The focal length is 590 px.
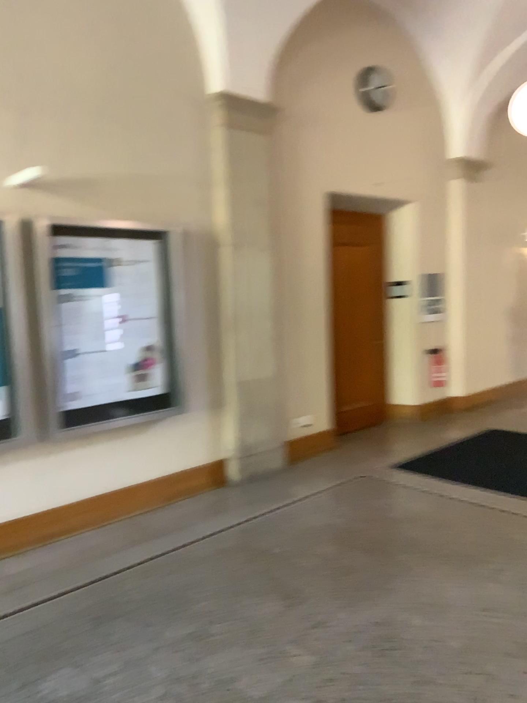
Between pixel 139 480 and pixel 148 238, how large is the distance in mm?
1900

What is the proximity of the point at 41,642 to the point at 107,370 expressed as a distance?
6.37 feet

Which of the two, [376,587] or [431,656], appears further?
[376,587]

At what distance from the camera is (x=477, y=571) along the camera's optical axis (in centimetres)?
340

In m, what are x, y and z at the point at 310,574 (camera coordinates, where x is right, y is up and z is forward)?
(0.28, -1.34, 3.43)

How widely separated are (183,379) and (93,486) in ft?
3.66

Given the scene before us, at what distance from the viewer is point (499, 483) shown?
4.78 metres

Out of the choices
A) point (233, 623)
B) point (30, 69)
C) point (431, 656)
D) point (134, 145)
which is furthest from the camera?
point (134, 145)

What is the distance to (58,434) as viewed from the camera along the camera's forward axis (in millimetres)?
4105

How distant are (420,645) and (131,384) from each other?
2.70 m

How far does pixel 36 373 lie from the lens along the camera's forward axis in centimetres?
396

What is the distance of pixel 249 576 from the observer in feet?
11.2

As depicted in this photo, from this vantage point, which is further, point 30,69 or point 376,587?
point 30,69

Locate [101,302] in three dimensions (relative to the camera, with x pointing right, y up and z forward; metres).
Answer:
(-1.17, 0.30, 4.28)

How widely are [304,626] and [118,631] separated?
3.04 ft

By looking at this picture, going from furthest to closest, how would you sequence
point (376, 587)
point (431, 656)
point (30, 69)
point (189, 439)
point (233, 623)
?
point (189, 439) → point (30, 69) → point (376, 587) → point (233, 623) → point (431, 656)

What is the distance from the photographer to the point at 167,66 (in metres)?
4.68

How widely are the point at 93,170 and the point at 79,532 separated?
2.61m

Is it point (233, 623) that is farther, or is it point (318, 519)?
point (318, 519)

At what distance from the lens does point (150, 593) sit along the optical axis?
329 centimetres

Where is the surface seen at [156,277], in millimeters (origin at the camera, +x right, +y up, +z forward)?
(-841, 527, 4668)

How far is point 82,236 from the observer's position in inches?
165

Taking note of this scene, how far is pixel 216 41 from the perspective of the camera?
193 inches
